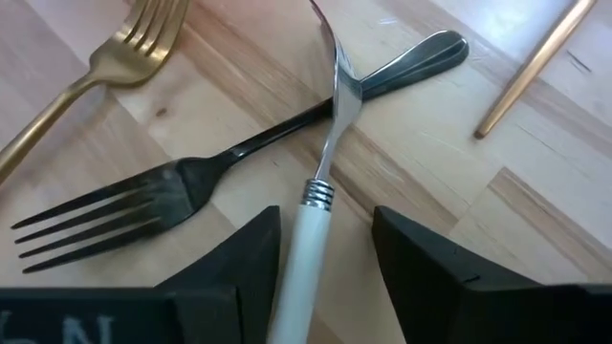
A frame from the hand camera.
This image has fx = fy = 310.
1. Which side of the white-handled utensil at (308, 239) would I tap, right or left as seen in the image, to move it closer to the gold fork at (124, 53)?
right
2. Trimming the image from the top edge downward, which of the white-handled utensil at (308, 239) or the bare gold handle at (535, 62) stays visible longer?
the white-handled utensil
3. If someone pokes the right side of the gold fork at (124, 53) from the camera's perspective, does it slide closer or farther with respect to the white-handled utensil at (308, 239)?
farther
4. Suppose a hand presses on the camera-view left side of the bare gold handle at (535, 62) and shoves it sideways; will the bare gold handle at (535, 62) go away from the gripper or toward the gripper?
away from the gripper
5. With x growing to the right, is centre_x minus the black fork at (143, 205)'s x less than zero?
no
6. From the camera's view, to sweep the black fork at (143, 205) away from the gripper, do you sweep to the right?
no
